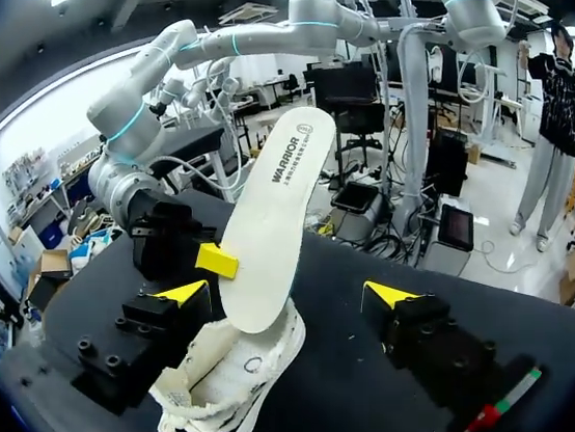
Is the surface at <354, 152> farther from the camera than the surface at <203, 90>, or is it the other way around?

surface at <354, 152>

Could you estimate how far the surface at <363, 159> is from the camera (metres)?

2.11

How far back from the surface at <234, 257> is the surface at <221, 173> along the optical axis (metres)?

1.34

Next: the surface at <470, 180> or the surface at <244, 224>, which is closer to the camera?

surface at <244, 224>

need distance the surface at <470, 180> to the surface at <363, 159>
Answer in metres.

1.17

